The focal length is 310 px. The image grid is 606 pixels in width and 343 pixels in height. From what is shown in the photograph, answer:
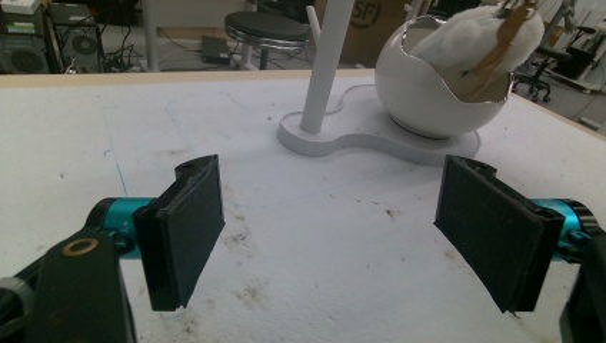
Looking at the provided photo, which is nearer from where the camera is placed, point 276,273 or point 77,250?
point 77,250

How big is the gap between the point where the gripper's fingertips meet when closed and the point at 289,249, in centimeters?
9.5

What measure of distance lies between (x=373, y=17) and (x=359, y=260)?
8.766 ft

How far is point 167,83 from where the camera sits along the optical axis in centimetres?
34.1

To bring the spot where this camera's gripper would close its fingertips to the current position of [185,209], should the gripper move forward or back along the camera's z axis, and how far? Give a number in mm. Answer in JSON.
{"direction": "back", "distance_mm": 38}

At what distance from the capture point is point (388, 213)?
9.64 inches

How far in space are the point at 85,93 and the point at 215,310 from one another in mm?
255

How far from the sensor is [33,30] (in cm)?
107.0

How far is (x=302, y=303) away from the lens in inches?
6.68

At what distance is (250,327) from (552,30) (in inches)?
177.00

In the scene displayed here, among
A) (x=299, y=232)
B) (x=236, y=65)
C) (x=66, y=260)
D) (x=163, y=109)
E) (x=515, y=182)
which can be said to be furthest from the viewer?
(x=236, y=65)

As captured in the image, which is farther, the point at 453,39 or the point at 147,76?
the point at 147,76

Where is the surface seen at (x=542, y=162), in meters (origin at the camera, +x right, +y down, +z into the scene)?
(0.302, -0.012, 0.388)

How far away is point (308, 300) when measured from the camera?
0.562ft

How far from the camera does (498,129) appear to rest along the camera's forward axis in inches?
17.68

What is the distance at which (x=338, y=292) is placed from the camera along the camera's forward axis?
7.06 inches

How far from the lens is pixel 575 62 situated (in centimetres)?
330.1

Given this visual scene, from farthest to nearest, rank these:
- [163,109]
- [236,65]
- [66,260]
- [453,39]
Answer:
[236,65]
[163,109]
[453,39]
[66,260]

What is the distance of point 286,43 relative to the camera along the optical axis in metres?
1.05

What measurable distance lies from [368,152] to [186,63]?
1.94 meters

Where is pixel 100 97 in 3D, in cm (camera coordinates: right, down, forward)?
(-19.1, -7.0, 29.0)

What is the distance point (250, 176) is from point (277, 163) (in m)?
0.03

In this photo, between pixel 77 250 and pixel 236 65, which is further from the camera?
pixel 236 65

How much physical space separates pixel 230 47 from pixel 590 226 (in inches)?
92.26

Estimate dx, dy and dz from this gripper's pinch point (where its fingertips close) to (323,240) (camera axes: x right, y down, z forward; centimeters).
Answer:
(0.4, 3.9, 9.5)

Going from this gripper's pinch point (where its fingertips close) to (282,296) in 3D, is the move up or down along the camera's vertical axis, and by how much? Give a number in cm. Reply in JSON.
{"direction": "down", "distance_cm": 6.1}

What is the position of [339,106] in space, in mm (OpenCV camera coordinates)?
(41, -74, 353)
